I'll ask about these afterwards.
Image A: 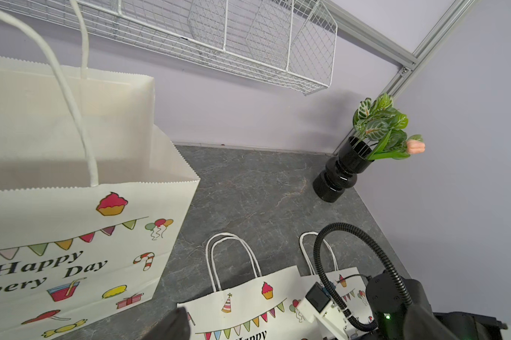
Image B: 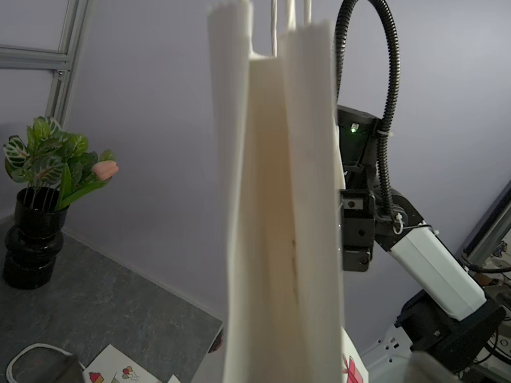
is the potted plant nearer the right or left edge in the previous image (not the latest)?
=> right
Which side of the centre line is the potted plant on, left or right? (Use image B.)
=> left
